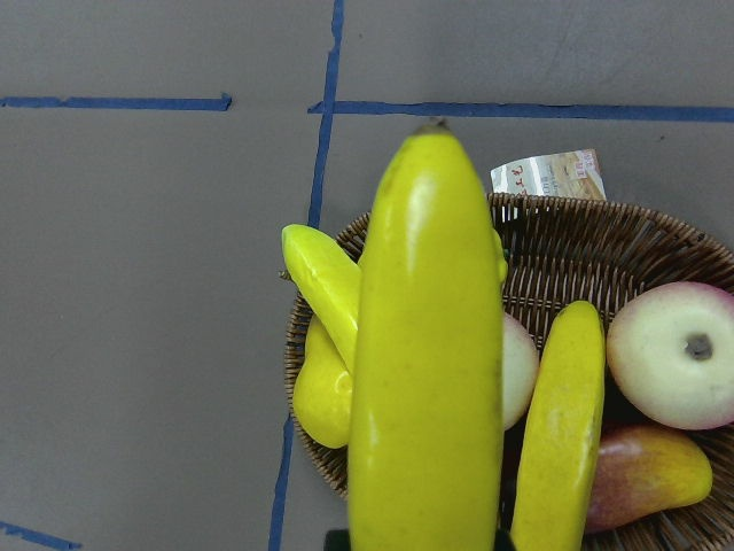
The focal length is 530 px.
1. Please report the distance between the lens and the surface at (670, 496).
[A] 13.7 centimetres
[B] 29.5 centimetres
B
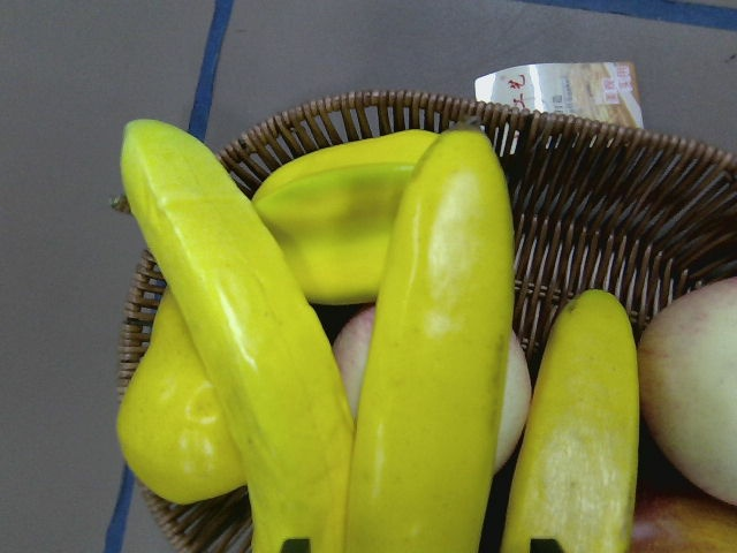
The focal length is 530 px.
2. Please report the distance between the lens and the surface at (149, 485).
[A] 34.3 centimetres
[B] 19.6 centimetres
B
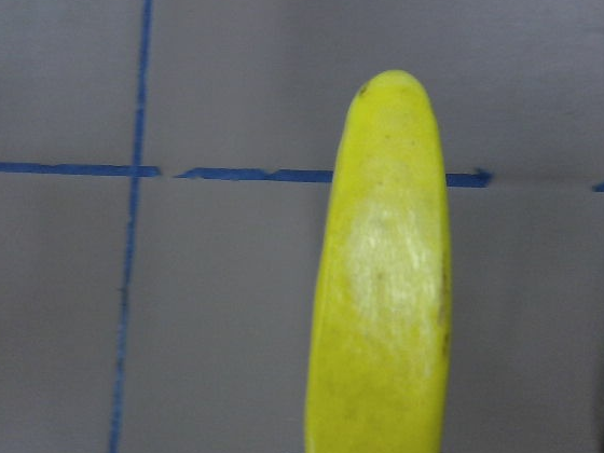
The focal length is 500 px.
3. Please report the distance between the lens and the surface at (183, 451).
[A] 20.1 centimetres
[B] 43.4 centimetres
B
